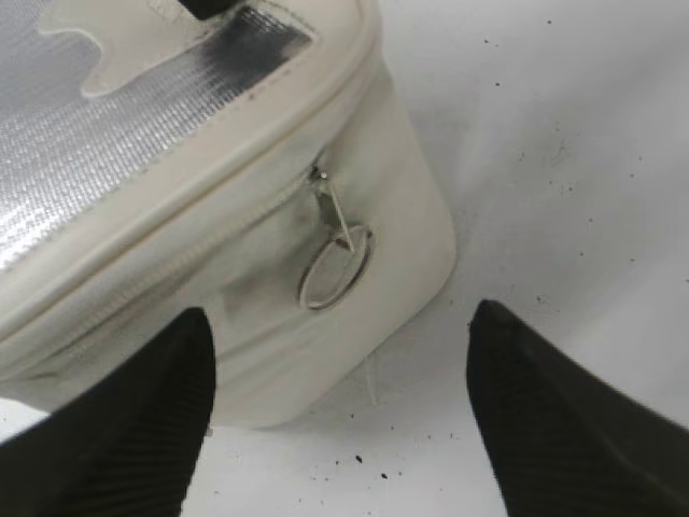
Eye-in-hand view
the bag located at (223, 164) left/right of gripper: left
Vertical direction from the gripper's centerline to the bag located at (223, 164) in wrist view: up
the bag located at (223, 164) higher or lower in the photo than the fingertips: higher
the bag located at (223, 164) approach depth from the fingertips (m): 0.009
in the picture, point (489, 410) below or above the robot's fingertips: below
